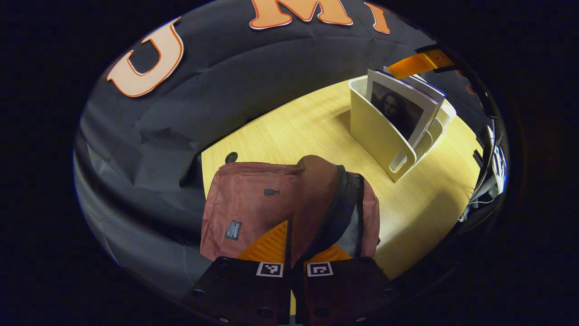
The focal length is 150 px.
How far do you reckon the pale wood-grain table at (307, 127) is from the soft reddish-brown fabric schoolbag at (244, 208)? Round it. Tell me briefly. Close to 14 inches.
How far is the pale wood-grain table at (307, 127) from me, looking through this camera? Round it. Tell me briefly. 19 inches, roughly.
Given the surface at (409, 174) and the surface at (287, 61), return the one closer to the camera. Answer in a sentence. The surface at (409, 174) is closest.
